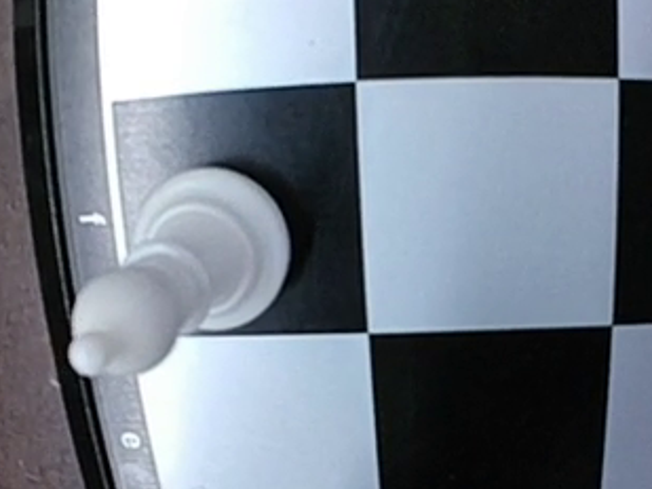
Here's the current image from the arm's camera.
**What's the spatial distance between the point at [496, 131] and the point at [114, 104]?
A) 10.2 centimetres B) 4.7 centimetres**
B

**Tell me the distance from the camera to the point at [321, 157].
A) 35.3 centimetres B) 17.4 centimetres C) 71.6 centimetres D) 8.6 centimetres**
D

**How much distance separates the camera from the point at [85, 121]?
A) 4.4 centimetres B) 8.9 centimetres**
B

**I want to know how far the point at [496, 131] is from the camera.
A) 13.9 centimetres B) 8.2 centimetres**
B

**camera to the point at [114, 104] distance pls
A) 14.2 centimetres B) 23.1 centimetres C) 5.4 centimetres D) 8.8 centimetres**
D

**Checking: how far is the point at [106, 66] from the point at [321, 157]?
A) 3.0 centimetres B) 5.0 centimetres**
A

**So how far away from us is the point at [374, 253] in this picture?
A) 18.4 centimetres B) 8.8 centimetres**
B

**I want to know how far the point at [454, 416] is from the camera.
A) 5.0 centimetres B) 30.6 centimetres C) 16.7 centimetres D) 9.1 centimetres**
D

